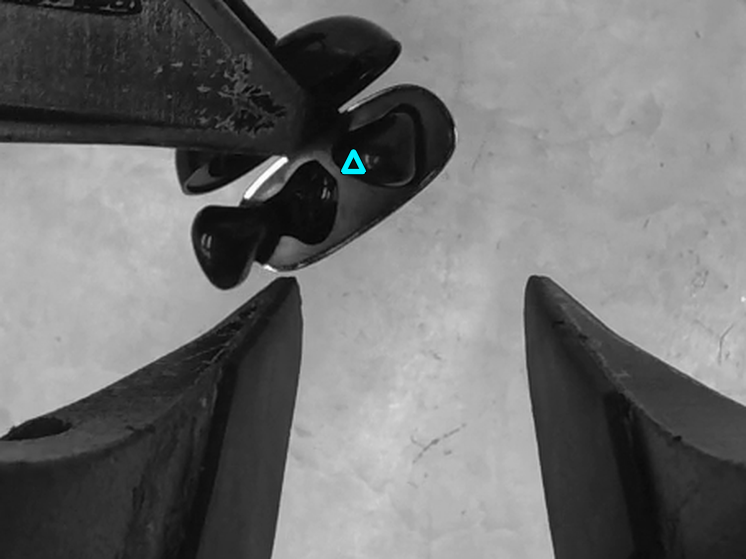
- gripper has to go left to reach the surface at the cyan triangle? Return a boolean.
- True
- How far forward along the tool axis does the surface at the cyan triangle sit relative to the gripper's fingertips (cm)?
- About 2.0 cm.
